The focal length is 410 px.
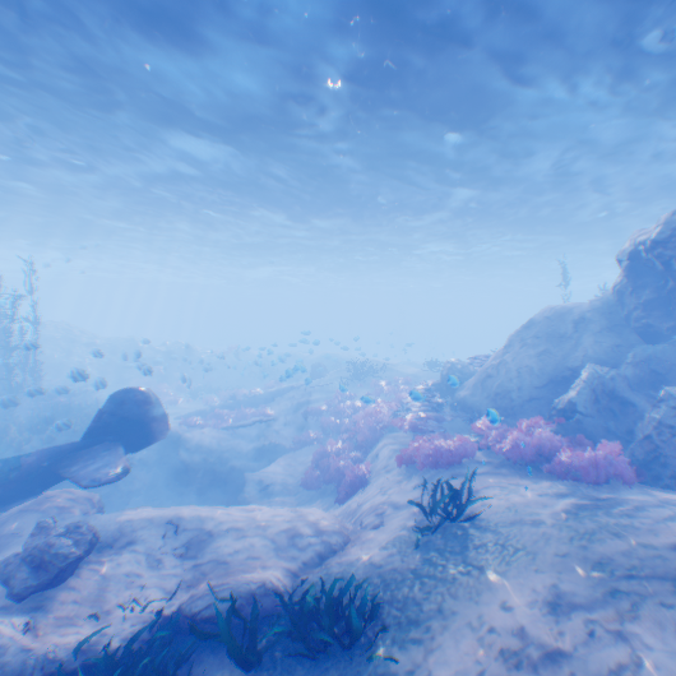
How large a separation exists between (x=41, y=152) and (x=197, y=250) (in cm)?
2241

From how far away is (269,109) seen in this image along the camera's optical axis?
14.1 meters

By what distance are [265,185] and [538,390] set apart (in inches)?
652

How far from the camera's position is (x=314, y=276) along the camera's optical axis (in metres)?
58.3

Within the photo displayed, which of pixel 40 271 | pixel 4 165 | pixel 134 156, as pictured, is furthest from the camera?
pixel 40 271

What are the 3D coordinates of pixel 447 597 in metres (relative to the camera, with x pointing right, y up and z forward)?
(1.60, -3.77, 5.84)

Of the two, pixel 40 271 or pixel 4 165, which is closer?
pixel 4 165

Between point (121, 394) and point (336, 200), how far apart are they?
16846 millimetres

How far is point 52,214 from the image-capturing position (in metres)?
28.9

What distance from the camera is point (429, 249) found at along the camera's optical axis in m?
37.2

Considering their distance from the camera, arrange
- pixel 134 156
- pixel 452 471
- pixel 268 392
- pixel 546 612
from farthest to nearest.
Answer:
pixel 268 392, pixel 134 156, pixel 452 471, pixel 546 612

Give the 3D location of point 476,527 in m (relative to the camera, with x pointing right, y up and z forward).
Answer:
(2.52, -3.43, 7.26)

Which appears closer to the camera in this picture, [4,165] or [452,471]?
[452,471]

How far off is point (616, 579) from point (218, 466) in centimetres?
1646

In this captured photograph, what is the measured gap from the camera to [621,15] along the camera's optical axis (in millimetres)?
9315

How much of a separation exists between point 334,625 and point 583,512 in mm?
4679

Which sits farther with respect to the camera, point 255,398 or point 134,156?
point 255,398

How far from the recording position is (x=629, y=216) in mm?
25045

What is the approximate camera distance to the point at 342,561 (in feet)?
26.0

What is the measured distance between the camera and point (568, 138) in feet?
50.2

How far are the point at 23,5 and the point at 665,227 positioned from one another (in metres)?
16.7

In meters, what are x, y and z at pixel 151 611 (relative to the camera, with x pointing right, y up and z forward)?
(-3.13, -4.62, 7.04)

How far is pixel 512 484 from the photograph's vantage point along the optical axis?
8.76m
